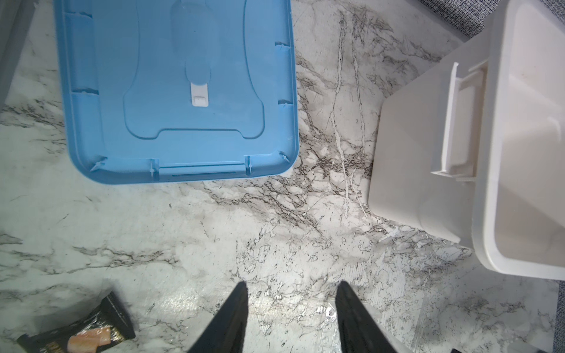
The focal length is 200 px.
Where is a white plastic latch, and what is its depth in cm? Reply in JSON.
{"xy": [199, 91], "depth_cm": 24.0}
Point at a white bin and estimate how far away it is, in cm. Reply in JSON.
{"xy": [468, 179], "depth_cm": 17.2}
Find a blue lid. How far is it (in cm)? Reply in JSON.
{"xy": [179, 74], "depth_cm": 23.5}
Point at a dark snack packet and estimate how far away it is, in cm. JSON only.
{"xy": [104, 329], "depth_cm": 19.7}
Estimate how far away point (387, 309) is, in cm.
34.0
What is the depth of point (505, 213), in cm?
37.1
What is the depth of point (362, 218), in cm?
32.5
